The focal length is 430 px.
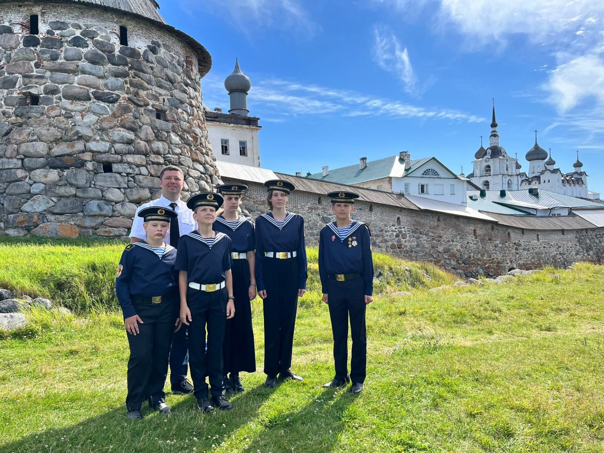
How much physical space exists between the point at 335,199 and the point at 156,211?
1.61m

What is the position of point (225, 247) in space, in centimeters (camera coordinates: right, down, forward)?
(-64, 18, 367)

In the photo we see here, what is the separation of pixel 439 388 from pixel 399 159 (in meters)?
31.1

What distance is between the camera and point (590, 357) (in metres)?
4.63

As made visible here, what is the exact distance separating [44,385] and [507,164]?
76053 mm

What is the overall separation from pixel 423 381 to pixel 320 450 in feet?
4.83

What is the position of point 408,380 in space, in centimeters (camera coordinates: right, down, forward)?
(98, 142, 401)

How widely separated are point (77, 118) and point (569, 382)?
9.17 metres

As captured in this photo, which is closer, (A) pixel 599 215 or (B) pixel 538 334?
(B) pixel 538 334

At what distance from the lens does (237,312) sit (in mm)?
4020

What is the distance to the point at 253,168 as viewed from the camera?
591 inches

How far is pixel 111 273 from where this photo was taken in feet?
21.9

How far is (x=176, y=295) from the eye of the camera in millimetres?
3527

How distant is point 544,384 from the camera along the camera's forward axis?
3.94 metres

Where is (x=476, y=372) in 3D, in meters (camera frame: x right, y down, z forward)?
(1.67, 1.40, 4.16)

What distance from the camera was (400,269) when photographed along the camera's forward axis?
11.7m

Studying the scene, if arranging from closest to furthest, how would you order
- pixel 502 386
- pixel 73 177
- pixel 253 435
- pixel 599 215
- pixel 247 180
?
pixel 253 435 < pixel 502 386 < pixel 73 177 < pixel 247 180 < pixel 599 215

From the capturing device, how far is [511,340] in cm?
546

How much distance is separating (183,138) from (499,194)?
39002mm

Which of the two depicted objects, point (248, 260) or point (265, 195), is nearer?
point (248, 260)

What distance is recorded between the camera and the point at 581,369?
4309 millimetres

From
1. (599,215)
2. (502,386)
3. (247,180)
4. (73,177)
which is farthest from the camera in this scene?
(599,215)

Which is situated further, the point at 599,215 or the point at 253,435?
the point at 599,215
